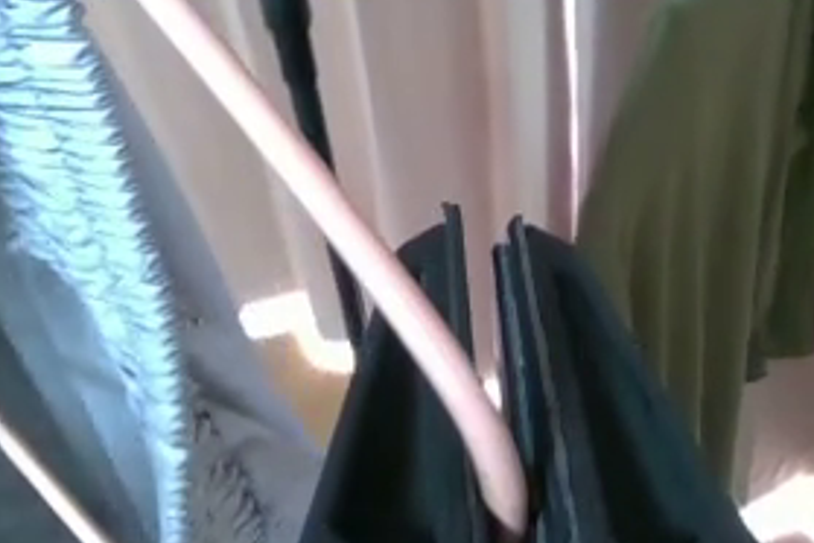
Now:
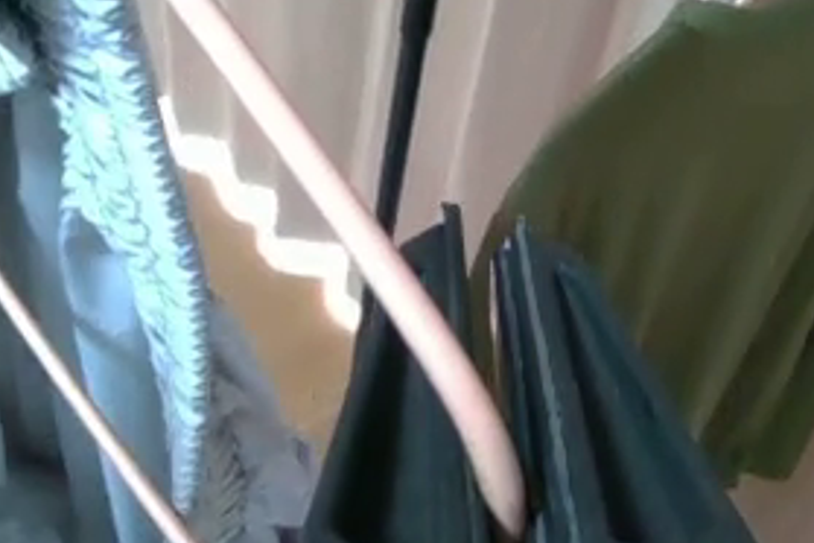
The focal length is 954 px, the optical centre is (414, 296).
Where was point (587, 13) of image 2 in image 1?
out of view
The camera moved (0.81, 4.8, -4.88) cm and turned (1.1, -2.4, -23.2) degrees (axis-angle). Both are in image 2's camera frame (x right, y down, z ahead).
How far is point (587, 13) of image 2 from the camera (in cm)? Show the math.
Same point in image 1: out of view, so can't triangulate
Depth by eye ≈ 87.5 cm
